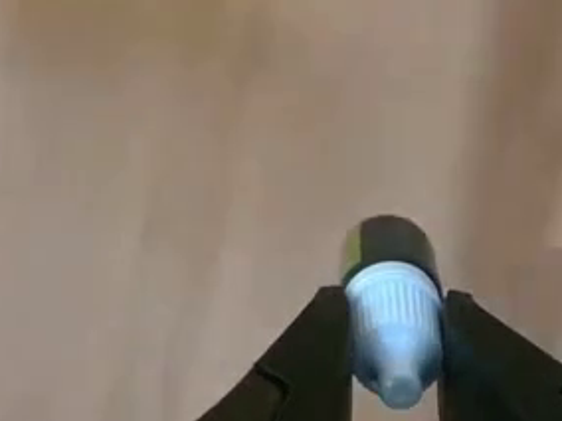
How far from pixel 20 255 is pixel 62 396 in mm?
47

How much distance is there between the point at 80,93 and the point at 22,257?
0.053 meters

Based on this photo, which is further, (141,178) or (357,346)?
(141,178)

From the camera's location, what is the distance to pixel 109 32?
19.2 centimetres

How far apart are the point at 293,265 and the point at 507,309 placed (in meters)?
0.074

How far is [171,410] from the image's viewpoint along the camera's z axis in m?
0.214

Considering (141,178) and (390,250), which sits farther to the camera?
(141,178)

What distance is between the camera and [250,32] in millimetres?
192

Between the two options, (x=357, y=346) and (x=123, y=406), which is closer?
(x=357, y=346)

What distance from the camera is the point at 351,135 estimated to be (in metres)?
0.198

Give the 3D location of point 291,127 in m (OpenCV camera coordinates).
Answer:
(0.004, -0.025, 0.197)

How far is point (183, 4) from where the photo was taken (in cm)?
19.0

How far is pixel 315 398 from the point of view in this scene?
0.068 meters

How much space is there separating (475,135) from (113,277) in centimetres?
12.2

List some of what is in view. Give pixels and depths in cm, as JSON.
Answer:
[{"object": "small food coloring bottle", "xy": [392, 313], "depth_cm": 9.6}]

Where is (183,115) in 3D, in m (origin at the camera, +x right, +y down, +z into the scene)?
(-0.029, -0.028, 0.196)

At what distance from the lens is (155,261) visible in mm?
204

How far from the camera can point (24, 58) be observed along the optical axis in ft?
0.633
